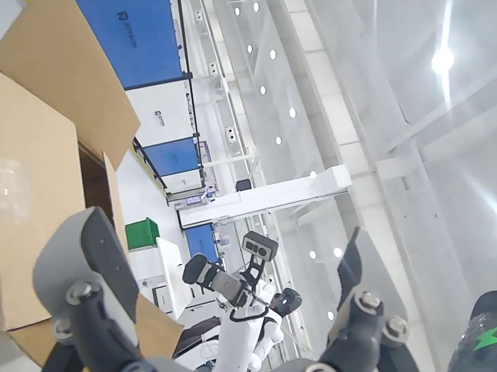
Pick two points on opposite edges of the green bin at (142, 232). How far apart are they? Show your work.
Real span ≈ 23.1 cm
Edge pixels: (140, 221), (145, 247)
Span in pixels = √((145 − 140)² + (247 − 221)²) = 26 px
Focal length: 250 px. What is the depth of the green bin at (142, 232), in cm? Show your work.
Depth = focal length × real span / span in pixels = 250 × 23.1 / 26 = 222.1 cm
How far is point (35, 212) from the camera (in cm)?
22.9
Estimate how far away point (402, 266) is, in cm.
453.7
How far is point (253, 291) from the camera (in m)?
0.516
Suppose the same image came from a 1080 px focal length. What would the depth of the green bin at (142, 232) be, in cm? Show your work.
Depth = focal length × real span / span in pixels = 1080 × 23.1 / 26 = 959.5 cm
